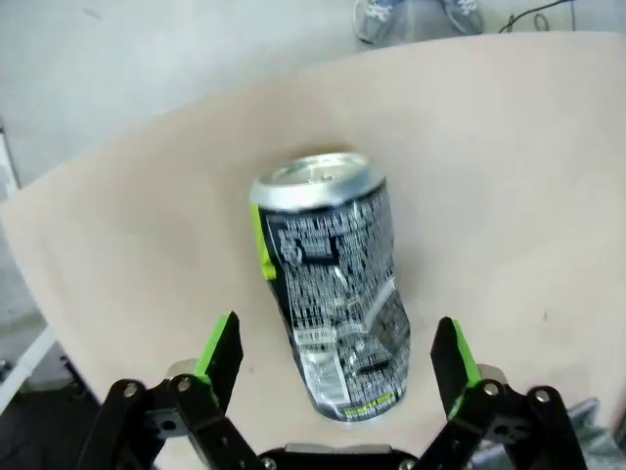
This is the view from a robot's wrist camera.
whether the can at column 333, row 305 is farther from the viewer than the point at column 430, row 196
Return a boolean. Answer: false
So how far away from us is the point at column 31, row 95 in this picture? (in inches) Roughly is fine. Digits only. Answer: 35
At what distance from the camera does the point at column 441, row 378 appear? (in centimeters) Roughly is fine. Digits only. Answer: 12
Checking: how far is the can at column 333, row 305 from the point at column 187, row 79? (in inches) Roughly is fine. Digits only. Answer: 40
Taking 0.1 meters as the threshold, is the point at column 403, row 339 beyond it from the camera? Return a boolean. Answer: true
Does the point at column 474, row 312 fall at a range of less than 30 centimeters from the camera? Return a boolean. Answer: true
